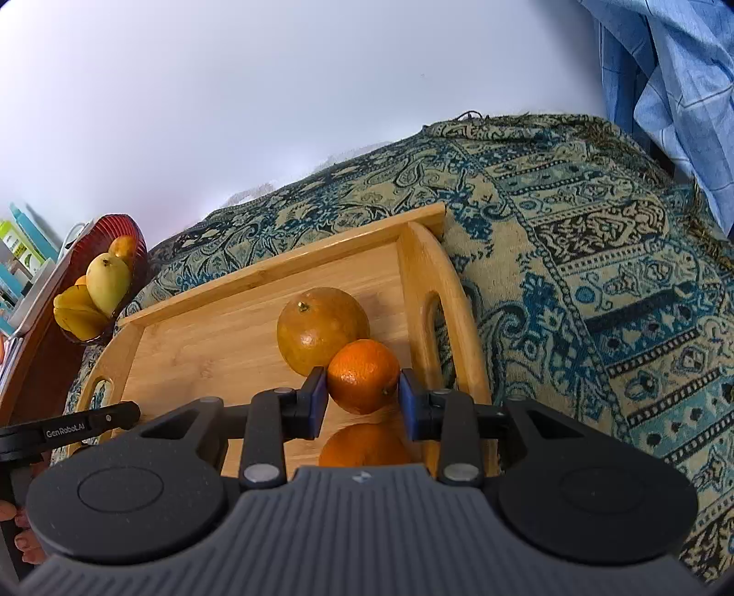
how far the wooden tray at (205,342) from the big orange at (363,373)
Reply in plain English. Straight line: 198 millimetres.
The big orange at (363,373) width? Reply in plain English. It's about 31 millimetres across.
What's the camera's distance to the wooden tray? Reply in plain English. 275 millimetres, roughly.
